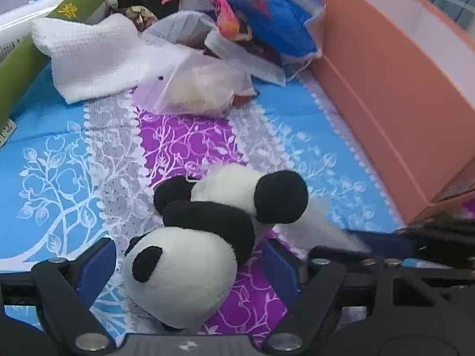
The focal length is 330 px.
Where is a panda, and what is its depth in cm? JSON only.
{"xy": [179, 269], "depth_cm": 13.3}
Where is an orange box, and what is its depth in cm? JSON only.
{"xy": [444, 127], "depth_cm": 20.6}
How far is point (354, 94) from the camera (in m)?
0.306
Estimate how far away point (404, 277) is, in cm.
8.1
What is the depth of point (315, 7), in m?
0.306
